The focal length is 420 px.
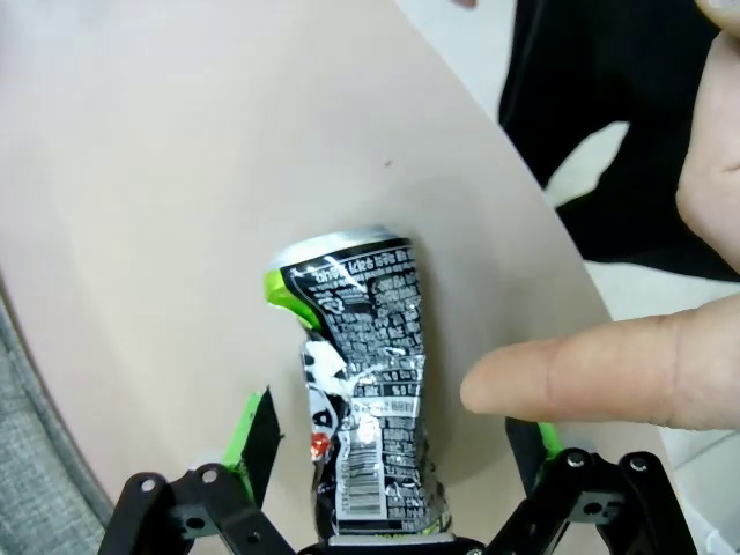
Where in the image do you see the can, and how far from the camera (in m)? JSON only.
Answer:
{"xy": [364, 370], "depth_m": 0.128}

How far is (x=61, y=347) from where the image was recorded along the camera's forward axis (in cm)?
19.0

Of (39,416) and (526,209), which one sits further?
(39,416)

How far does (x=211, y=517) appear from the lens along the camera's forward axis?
0.081 m

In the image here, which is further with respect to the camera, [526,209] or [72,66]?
[72,66]

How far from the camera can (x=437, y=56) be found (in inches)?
6.21

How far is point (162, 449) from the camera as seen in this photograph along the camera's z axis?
0.181 m

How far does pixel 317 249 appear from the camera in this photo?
12.5 cm

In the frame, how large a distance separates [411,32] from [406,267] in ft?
0.353

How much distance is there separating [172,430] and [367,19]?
208 millimetres

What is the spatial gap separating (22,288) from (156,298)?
0.112m

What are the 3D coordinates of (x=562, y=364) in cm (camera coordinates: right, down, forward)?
(4.3, 1.7, 8.6)

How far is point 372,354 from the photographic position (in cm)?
12.8

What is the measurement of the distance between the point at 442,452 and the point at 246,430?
8.4cm

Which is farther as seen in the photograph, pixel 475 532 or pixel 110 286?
pixel 110 286

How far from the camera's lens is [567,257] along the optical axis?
0.500ft

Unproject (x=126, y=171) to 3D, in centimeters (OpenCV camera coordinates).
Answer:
(-11.9, -5.7, 18.1)

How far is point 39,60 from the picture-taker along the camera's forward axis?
0.637 ft
